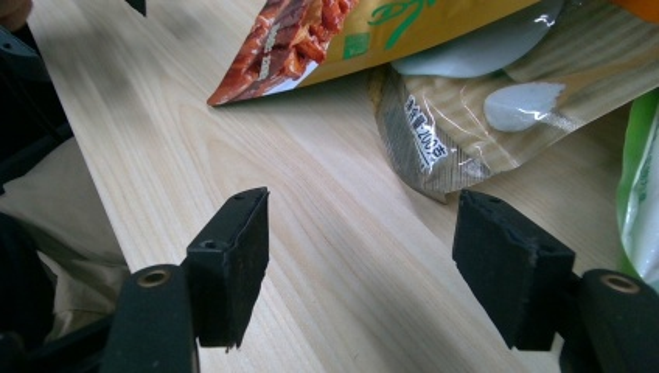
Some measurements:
At what distance from the camera does point (258, 143) appear? Measure in metres. Digits only. -> 0.191
Could you estimate how far point (428, 76) is from the camera? Measure in metres. Digits only. -> 0.147
How far is it from point (171, 292) over to point (540, 44)? Measure in metres. Digits only. -> 0.159
